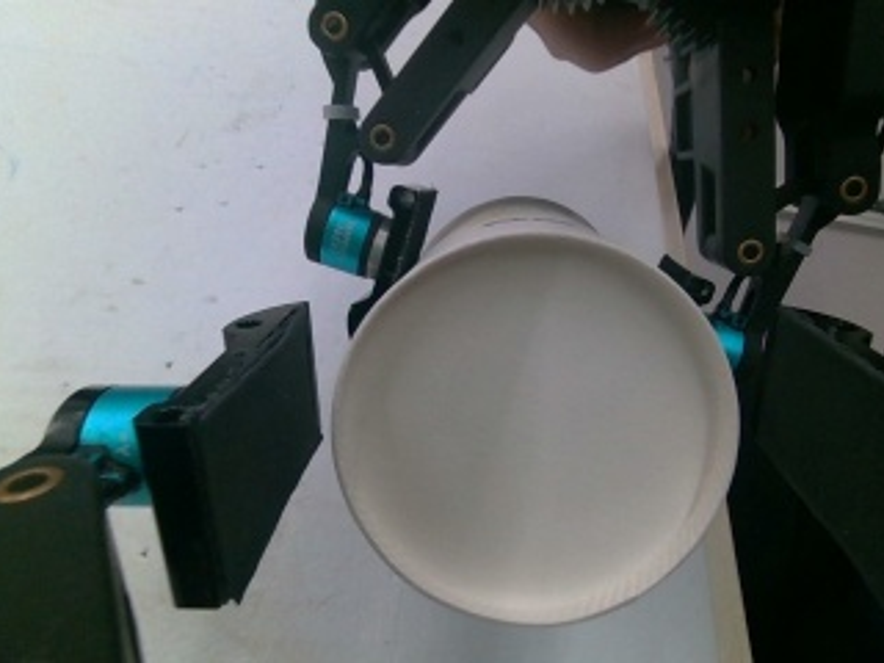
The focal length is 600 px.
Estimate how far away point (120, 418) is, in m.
0.076
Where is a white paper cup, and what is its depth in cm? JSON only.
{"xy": [537, 421], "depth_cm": 8.3}
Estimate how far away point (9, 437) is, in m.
0.205
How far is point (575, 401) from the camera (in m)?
0.083
